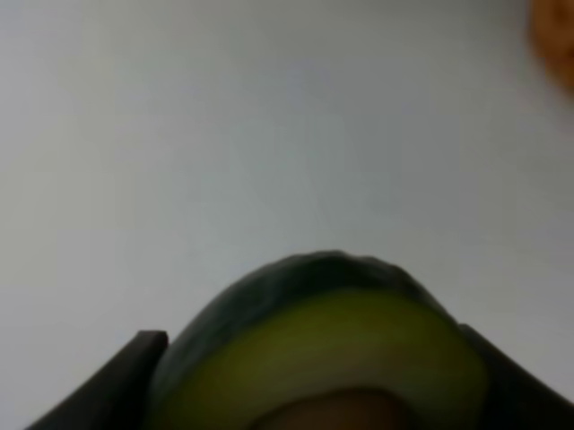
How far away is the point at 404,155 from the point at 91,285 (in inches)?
6.61

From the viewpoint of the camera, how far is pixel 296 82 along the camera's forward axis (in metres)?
0.26

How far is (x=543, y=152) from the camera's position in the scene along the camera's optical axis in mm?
253

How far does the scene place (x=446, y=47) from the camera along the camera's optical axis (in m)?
0.25

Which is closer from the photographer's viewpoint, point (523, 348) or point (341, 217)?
point (523, 348)

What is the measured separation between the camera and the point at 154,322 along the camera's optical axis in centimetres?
27.8

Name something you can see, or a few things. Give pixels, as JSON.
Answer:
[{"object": "avocado", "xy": [323, 358]}]

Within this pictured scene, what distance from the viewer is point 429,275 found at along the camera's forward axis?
0.867 feet

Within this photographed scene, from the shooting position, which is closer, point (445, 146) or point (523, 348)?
point (523, 348)

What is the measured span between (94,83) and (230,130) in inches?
2.70

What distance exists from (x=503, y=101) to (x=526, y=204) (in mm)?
49

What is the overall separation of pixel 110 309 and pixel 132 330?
0.050 feet

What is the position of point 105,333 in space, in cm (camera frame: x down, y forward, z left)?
(6.0, 28.1, 9.4)

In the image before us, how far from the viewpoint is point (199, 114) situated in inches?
10.33

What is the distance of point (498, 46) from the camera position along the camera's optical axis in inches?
9.77

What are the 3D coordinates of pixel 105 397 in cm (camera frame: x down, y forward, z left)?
(3.2, 9.6, 3.2)

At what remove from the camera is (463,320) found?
0.872 ft
